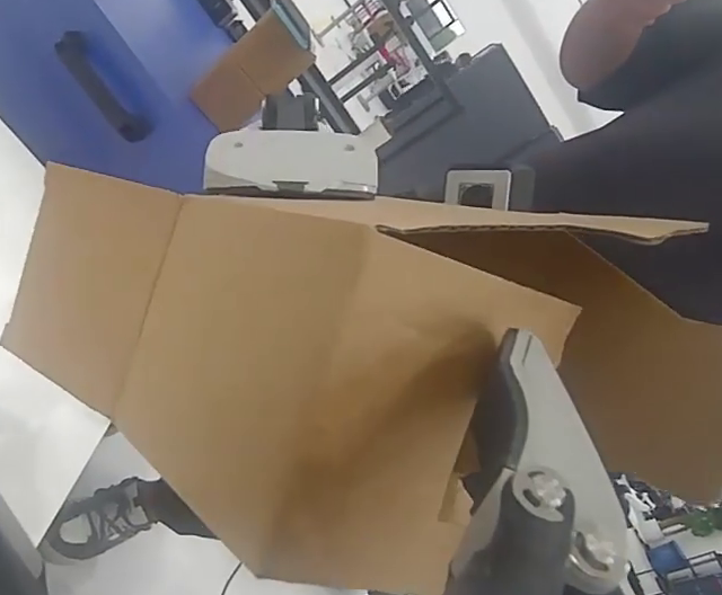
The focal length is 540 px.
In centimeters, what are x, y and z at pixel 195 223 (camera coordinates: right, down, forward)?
(-4.8, -2.2, 15.3)

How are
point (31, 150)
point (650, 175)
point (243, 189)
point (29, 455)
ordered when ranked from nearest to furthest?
point (243, 189) → point (29, 455) → point (31, 150) → point (650, 175)

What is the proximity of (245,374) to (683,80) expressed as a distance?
767 mm

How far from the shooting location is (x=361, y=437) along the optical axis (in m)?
0.131

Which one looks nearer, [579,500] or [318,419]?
[579,500]

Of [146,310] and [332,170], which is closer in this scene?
[146,310]

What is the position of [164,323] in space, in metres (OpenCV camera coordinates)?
(-0.058, 0.008, 0.153)

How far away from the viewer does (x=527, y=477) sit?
9.6 cm

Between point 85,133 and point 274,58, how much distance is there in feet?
0.849

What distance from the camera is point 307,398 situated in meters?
0.125

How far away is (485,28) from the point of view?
702.3 centimetres

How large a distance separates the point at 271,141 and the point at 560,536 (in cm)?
15.0

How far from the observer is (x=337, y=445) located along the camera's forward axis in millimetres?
128

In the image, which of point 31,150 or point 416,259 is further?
point 31,150

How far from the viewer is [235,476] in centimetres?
13.1

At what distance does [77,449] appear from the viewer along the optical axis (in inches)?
17.06

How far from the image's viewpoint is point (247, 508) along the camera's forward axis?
0.127 m

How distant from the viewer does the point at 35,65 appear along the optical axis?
22.14 inches

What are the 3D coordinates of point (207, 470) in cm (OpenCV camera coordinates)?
(-3.9, 4.6, 13.6)

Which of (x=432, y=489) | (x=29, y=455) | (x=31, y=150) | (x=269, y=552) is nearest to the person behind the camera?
(x=269, y=552)

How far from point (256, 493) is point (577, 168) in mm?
687

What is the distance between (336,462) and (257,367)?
2.9 cm

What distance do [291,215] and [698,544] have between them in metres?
7.670
